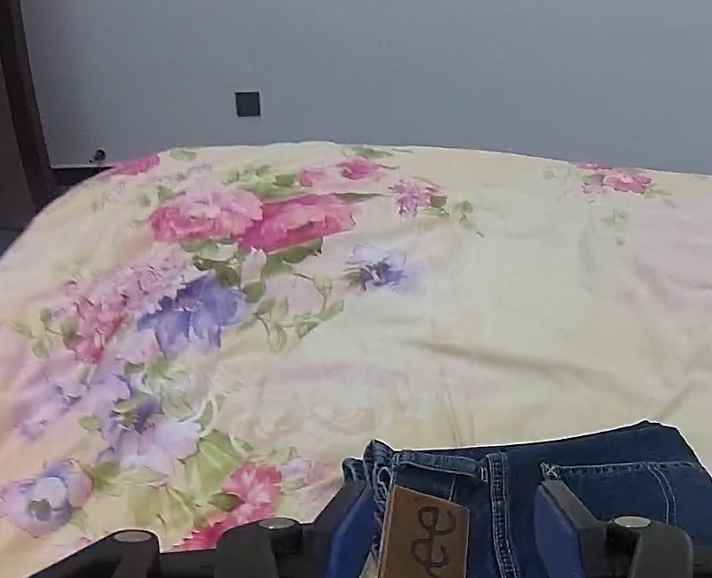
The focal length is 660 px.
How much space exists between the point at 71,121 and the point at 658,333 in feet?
7.63

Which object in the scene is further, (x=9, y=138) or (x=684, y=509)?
(x=9, y=138)

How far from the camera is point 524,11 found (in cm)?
179.6

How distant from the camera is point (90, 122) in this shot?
7.587 ft

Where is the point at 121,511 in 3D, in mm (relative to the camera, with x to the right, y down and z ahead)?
(-178, 159, 449)

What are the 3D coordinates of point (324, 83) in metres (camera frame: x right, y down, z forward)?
(-0.115, -0.663, 2.074)

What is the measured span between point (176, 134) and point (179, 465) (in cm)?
200.6

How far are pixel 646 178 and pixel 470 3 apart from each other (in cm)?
118.5

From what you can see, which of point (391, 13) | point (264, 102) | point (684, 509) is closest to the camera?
point (684, 509)

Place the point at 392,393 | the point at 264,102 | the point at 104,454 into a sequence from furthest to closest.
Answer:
1. the point at 264,102
2. the point at 392,393
3. the point at 104,454

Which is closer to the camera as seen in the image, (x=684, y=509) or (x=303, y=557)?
(x=303, y=557)

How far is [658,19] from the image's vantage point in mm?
1699

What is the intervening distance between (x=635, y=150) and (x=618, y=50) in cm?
33.2

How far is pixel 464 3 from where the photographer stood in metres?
1.83

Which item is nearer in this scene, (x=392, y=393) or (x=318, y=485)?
(x=318, y=485)

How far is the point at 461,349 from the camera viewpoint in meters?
0.58

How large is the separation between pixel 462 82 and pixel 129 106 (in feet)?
3.90

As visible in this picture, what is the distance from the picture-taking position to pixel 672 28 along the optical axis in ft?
5.58

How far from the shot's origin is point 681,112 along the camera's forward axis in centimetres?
182.6

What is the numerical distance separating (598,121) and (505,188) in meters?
1.26

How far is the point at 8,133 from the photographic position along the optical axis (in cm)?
201.2

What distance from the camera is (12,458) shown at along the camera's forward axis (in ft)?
1.60

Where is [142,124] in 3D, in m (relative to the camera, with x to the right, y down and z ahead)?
(-0.793, -0.604, 2.291)
